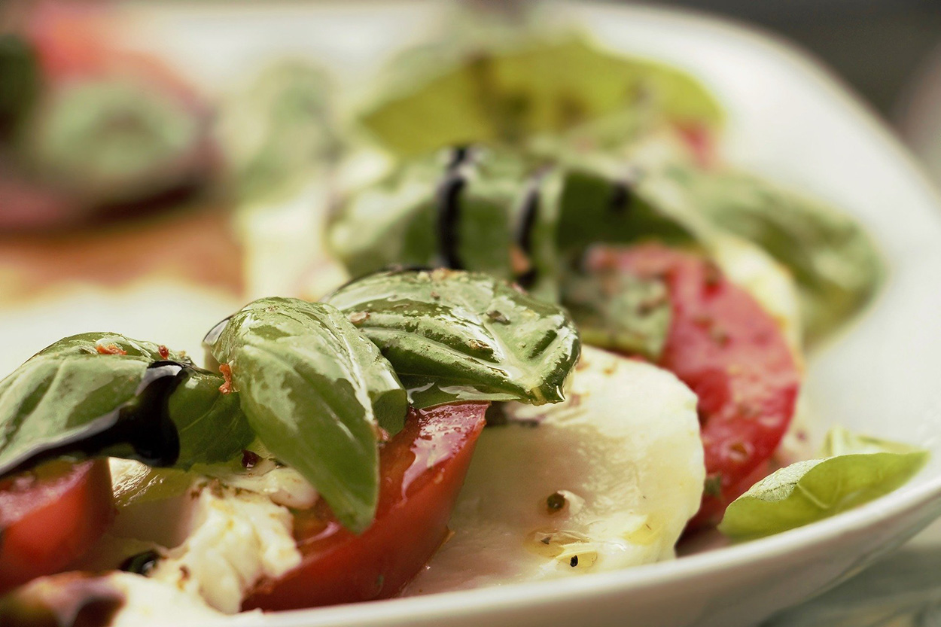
| real length of the large basil leaf near (531, 98) | 7.2 cm |
| camera-to-white mozzarella cheese near (578, 483) distance | 18.6 cm |
| sensor-to-large basil leaf near (531, 98) distance | 29.7 cm |
| the small basil leaf near (465, 331)/the red tomato slice near (721, 365) closer to camera | the small basil leaf |
